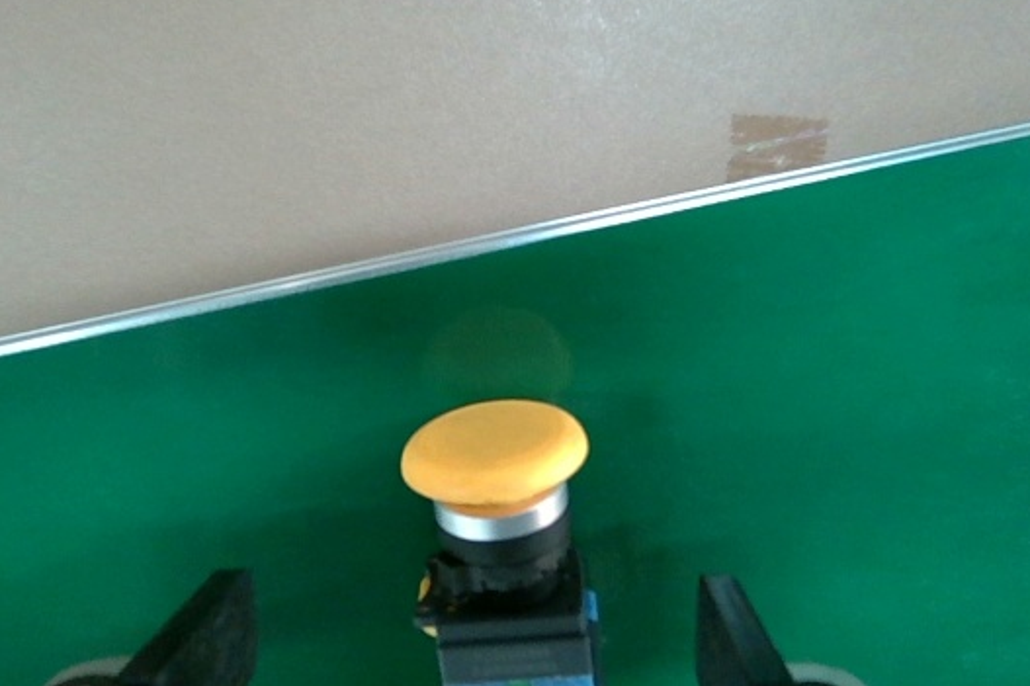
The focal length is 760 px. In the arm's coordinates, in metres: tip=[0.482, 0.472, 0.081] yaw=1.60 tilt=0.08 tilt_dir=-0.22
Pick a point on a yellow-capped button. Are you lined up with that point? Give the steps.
Yellow-capped button: pixel (499, 600)
Where the gripper would land: (482, 595)
Error right in the picture ≈ 0.004 m
Error up in the picture ≈ 0.005 m
Picture right, in the arm's axes = (cos(yaw), sin(yaw)) = (cos(1.60), sin(1.60)) = (-0.029, 1.000)
Picture up, in the arm's axes = (-sin(yaw), cos(yaw)) = (-1.000, -0.029)
Move = error right × picture right + error up × picture up = 0.004 × (-0.029, 1.000) + 0.005 × (-1.000, -0.029) = (-0.005, 0.004) m
Target = tip + move = (0.482, 0.472) + (-0.005, 0.004) = (0.477, 0.476) m
Length of the move = √((-0.005)² + 0.004²) = 0.006 m
Lined up (within 0.02 m)? 0.006 < 0.02, so yes
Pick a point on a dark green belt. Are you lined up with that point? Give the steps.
Dark green belt: pixel (921, 417)
Where the gripper would land: (482, 595)
Error right in the picture ≈ 0.100 m
Error up in the picture ≈ 0.034 m
Picture right, in the arm's axes = (cos(yaw), sin(yaw)) = (cos(1.60), sin(1.60)) = (-0.029, 1.000)
Picture up, in the arm's axes = (-sin(yaw), cos(yaw)) = (-1.000, -0.029)
Move = error right × picture right + error up × picture up = 0.100 × (-0.029, 1.000) + 0.034 × (-1.000, -0.029) = (-0.037, 0.099) m
Target = tip + move = (0.482, 0.472) + (-0.037, 0.099) = (0.445, 0.571) m
Length of the move = √((-0.037)² + 0.099²) = 0.106 m
Lined up (within 0.02 m)? 0.106 ≥ 0.02, so no
